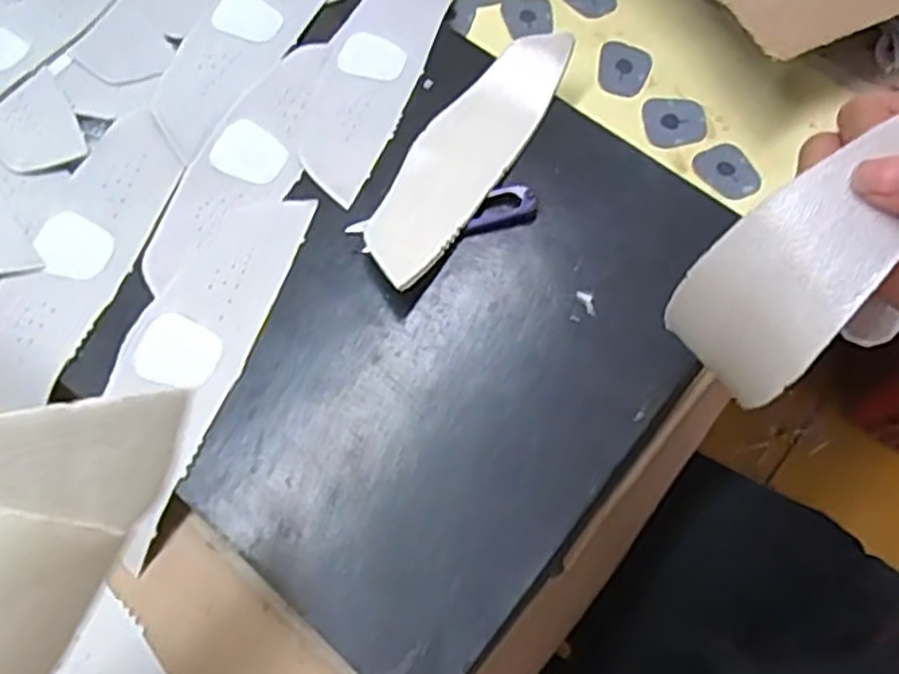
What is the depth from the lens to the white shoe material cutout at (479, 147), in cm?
44.5
